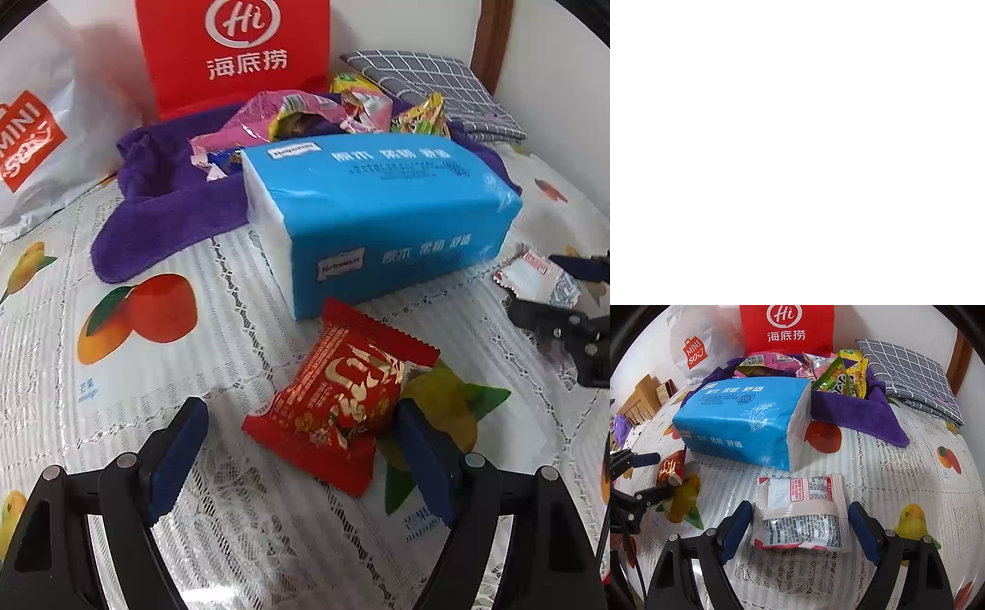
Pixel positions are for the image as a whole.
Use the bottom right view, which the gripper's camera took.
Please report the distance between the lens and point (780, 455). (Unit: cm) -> That's 11.9 centimeters.
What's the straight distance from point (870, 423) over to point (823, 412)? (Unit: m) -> 0.060 meters
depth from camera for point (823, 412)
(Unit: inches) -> 6.6 inches or so.
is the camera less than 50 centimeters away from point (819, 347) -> Yes.
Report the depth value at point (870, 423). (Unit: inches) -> 6.2 inches, roughly.
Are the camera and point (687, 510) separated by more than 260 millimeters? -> No.
